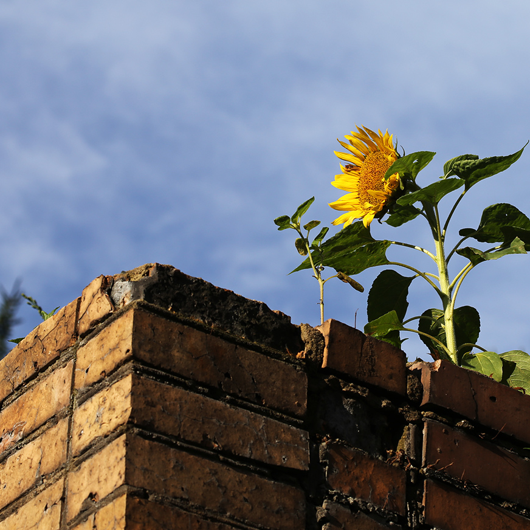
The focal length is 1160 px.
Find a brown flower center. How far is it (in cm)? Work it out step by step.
Location: (372, 177)
Opposite edges: (362, 205), (378, 152)
Span in the image = sqrt((378 - 362)^2 + (205 - 152)^2) = 55 px
Real span: about 7.3 cm
Distance from the camera = focal length * real span / span in the image = 1160 * 7.3 / 55 = 154.0 cm
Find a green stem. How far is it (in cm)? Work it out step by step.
Location: (444, 286)
Opposite edges: (435, 205), (456, 364)
Span in the image = sqrt((456 - 435)^2 + (364 - 205)^2) = 160 px
Real span: about 19.4 cm
Distance from the camera = focal length * real span / span in the image = 1160 * 19.4 / 160 = 140.7 cm
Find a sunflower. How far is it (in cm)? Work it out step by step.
Location: (364, 175)
Opposite edges: (346, 227), (373, 131)
Span in the image = sqrt((373 - 346)^2 + (227 - 131)^2) = 100 px
Real span: about 13.0 cm
Distance from the camera = focal length * real span / span in the image = 1160 * 13.0 / 100 = 150.8 cm
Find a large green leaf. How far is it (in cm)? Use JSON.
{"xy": [513, 229], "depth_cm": 139.1}
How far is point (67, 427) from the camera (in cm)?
112.4
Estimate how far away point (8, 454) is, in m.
1.20
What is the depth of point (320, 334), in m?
1.19
